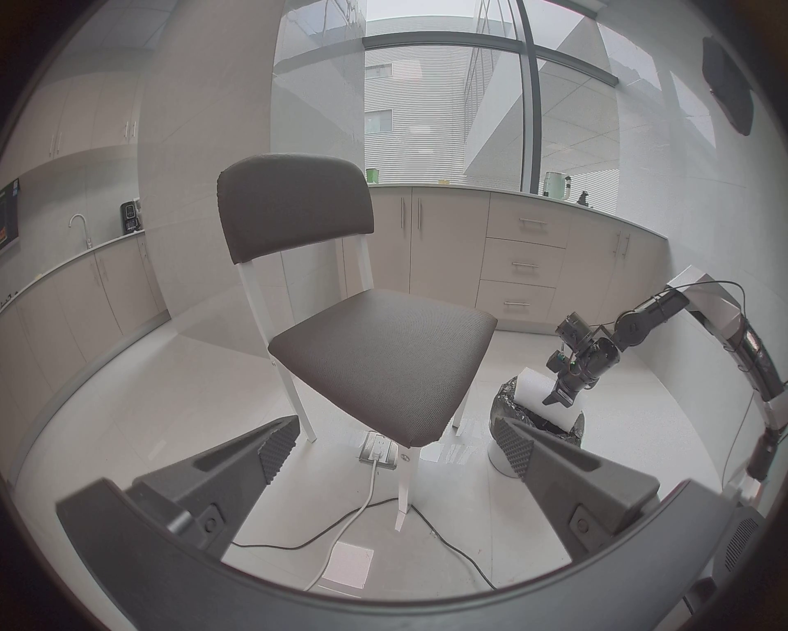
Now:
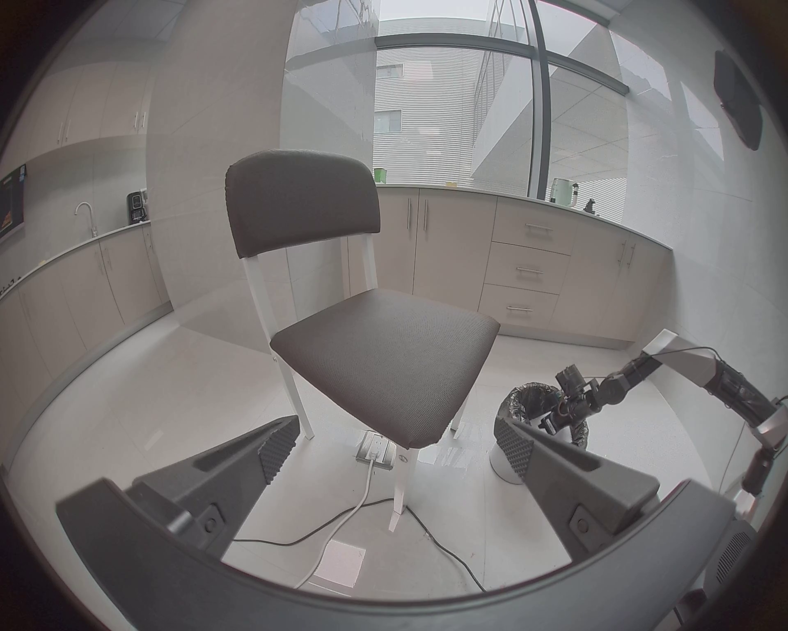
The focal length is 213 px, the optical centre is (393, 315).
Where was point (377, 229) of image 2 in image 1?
[371, 230]
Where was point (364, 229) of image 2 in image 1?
[358, 230]
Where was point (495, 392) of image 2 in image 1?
[495, 387]
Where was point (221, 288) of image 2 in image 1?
[217, 295]
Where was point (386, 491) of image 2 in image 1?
[391, 491]
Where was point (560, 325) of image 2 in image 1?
[557, 318]
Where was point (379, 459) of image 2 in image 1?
[382, 459]
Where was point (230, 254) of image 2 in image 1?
[225, 261]
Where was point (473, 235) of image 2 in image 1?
[468, 231]
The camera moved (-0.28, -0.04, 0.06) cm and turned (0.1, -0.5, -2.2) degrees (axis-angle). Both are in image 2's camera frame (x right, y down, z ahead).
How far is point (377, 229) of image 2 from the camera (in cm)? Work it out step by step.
Same point in image 1: (371, 230)
Lens distortion: small
Without the rotation = (371, 230) rotated by (-0.1, 0.5, 2.2) degrees = (376, 230)
Disparity in x = 376 - 377 = -1 px, too small to triangulate
Depth: about 59.0 cm
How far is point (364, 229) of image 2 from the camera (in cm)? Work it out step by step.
Same point in image 1: (358, 230)
Lens distortion: small
Without the rotation = (358, 230) rotated by (-0.1, 0.5, 2.2) degrees = (363, 229)
Disparity in x = 363 - 364 = -1 px, too small to triangulate
Depth: about 54.9 cm
